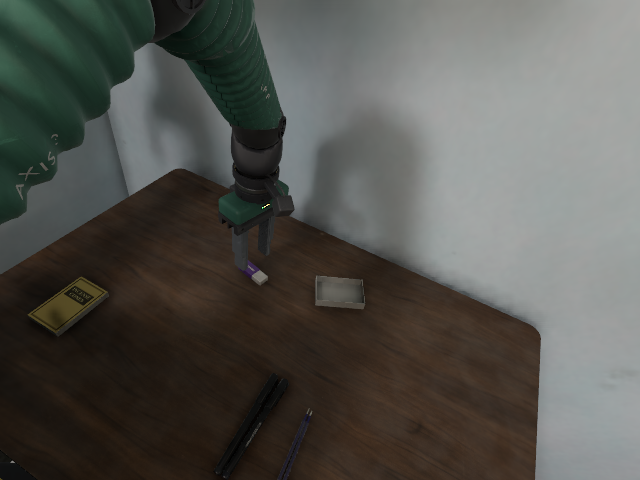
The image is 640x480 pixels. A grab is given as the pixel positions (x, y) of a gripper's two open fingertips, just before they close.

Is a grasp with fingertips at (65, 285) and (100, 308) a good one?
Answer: Yes

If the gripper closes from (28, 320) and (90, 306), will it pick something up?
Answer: No

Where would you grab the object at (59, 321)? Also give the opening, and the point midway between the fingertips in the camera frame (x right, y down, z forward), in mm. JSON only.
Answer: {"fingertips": [[48, 295], [98, 309]], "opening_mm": 89, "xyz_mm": [-412, 104, 618]}

